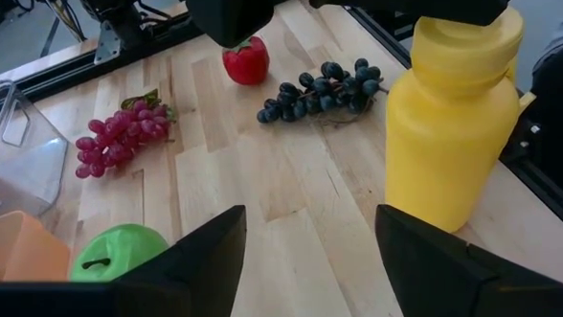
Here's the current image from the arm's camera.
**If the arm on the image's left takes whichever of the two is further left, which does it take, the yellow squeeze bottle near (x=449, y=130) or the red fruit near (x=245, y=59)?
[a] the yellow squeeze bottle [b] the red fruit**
[b]

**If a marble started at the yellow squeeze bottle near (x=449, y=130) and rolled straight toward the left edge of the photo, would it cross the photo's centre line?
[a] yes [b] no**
[a]

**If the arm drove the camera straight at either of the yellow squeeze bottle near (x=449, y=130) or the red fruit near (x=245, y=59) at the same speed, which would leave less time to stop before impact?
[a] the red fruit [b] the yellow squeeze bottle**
[b]

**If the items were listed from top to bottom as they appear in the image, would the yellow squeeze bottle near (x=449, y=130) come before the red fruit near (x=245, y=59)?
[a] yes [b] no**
[b]

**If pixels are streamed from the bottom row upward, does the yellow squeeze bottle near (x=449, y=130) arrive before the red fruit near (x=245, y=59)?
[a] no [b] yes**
[b]

